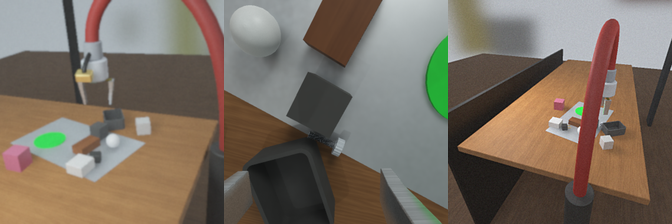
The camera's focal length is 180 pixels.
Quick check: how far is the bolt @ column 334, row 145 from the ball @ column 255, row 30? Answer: 12.2 cm
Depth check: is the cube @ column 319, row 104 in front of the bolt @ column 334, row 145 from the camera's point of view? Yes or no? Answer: Yes
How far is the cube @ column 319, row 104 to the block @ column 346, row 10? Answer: 8.2 cm
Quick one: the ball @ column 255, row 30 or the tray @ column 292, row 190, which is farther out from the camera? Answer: The tray
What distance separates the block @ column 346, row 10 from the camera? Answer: 16.0 cm
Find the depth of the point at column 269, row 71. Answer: 19.5 cm
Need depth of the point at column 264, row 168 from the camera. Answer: 20.6 cm
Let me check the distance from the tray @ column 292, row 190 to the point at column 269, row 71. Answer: 13.6 cm
